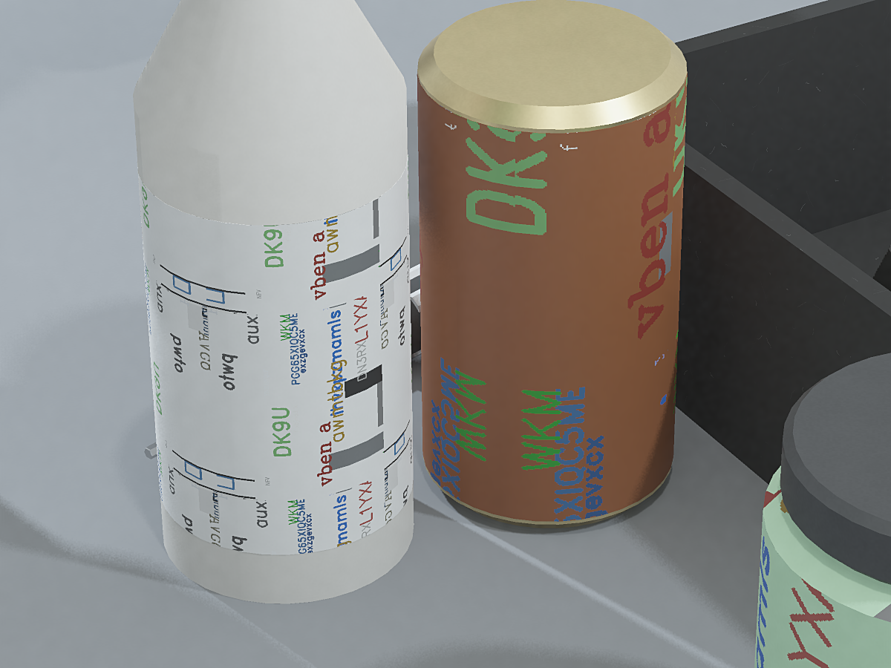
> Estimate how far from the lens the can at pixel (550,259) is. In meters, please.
Roughly 0.757 m
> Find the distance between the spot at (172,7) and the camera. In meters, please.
Roughly 1.066 m
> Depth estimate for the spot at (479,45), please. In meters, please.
Roughly 0.767 m
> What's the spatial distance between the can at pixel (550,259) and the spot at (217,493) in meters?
Roughly 0.099 m
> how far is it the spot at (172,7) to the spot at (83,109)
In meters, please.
Roughly 0.078 m
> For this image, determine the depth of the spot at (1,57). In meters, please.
Roughly 1.034 m
